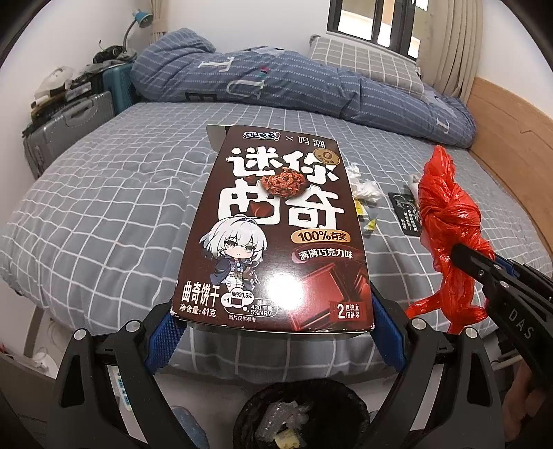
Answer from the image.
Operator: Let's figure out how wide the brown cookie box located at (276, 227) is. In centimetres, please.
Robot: 9 centimetres
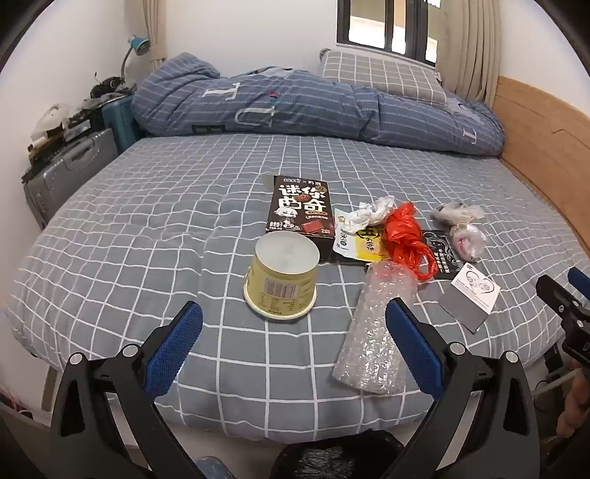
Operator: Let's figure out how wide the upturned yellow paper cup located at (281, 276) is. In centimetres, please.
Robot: 7 centimetres
